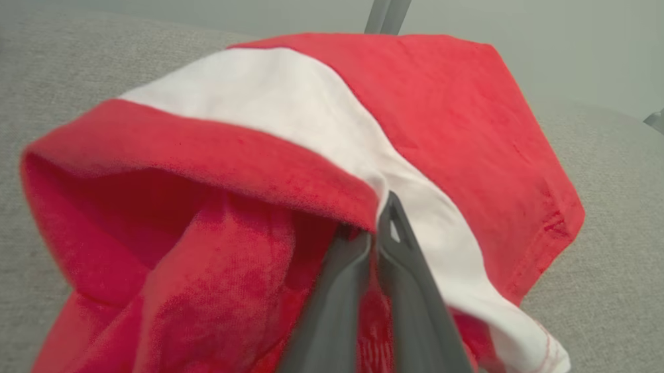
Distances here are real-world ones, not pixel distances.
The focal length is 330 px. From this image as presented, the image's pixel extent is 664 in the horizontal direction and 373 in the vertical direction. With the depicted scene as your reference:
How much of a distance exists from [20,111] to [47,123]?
17 mm

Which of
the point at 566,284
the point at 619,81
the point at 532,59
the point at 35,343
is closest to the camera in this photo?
the point at 35,343

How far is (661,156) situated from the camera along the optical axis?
14.98 inches

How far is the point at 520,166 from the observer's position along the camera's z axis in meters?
0.143

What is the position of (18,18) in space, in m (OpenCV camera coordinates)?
(-0.214, -0.115, 0.227)

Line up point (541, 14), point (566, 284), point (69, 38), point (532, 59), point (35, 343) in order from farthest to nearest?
1. point (532, 59)
2. point (541, 14)
3. point (69, 38)
4. point (566, 284)
5. point (35, 343)

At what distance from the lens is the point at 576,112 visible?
1.277ft

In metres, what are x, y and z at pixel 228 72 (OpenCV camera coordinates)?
(-0.033, -0.036, 0.106)

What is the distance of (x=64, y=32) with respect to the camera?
22.7 centimetres

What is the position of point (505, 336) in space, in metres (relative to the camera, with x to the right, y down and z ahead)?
(0.059, 0.051, 0.104)

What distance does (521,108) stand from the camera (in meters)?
0.172

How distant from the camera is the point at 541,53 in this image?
71.6cm

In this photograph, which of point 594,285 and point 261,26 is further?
point 261,26

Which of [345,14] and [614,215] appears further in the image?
[345,14]

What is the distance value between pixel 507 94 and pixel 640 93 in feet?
3.598

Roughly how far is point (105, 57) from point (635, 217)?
42.7cm

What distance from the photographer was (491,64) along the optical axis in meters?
0.186

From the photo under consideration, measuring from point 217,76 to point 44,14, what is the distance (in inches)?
9.09

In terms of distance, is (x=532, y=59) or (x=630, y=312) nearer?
(x=630, y=312)

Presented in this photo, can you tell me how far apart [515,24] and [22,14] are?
773 millimetres

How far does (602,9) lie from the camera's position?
0.643 meters

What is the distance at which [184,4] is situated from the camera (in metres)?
0.549

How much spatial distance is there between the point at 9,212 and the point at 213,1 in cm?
52.5
